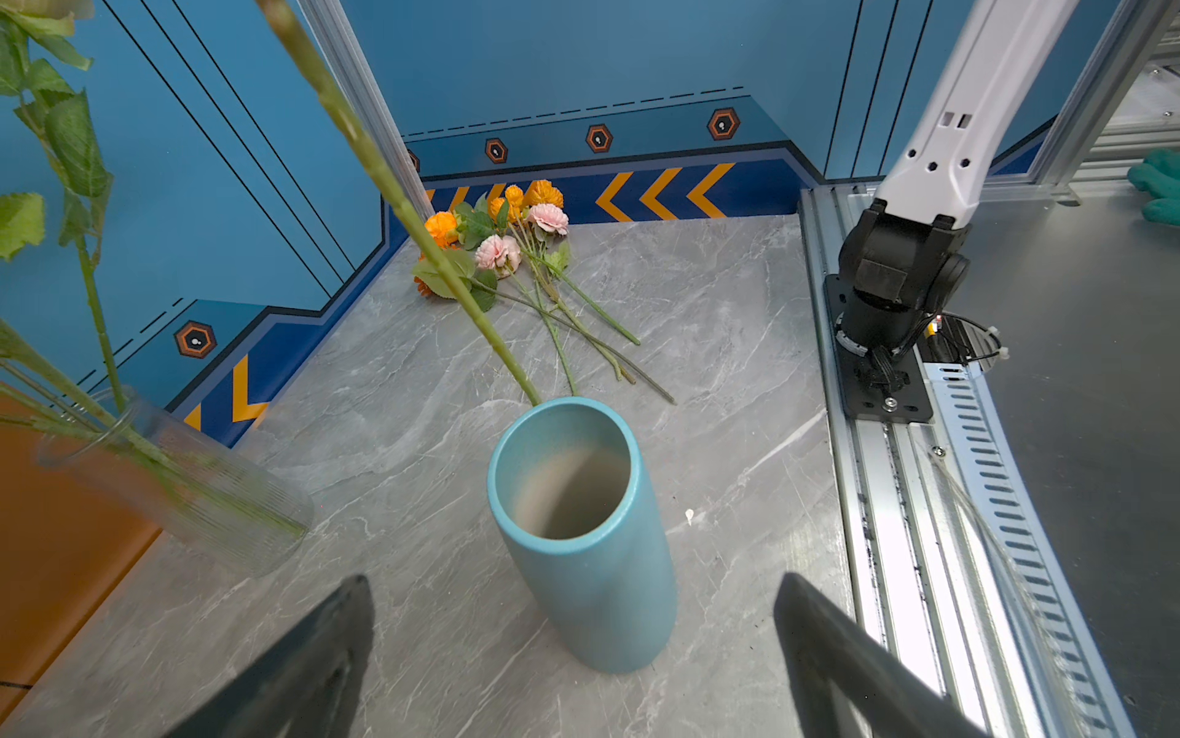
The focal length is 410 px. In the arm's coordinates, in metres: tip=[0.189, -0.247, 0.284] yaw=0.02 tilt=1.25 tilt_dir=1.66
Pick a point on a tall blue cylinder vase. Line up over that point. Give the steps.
Tall blue cylinder vase: pixel (608, 562)
Where the gripper would land: (657, 731)
Offset right in the picture ≈ -0.001 m
Offset up in the picture ≈ 0.037 m
Picture right, in the arm's axes = (cos(yaw), sin(yaw)) = (cos(0.02), sin(0.02)) = (1.000, 0.020)
Picture up, in the arm's axes = (-sin(yaw), cos(yaw)) = (-0.020, 1.000)
Move = offset right × picture right + offset up × picture up = -0.001 × (1.000, 0.020) + 0.037 × (-0.020, 1.000) = (-0.002, 0.037) m
Goal = tip + move = (0.189, -0.247) + (-0.002, 0.037) = (0.187, -0.210) m
Length of the move = √((-0.002)² + 0.037²) = 0.037 m
Lined up before moving (within 0.02 m)? 0.037 ≥ 0.02, so no
